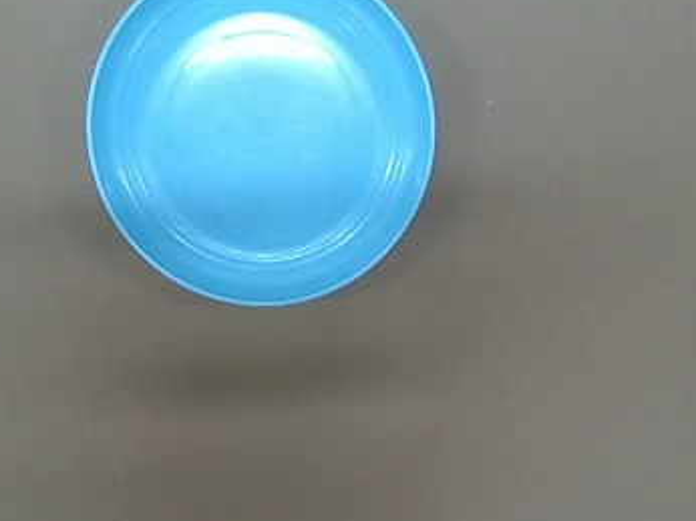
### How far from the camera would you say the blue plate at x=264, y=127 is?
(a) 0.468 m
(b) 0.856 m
a

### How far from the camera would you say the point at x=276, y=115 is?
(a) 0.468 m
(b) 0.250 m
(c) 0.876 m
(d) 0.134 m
a

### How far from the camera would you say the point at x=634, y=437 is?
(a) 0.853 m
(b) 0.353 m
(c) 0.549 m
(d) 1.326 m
c

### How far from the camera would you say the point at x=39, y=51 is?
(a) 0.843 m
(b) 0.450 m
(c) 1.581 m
b

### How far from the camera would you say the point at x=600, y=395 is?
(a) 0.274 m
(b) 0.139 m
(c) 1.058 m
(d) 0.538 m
d

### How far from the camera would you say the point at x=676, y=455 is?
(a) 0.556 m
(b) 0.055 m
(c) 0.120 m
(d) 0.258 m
a

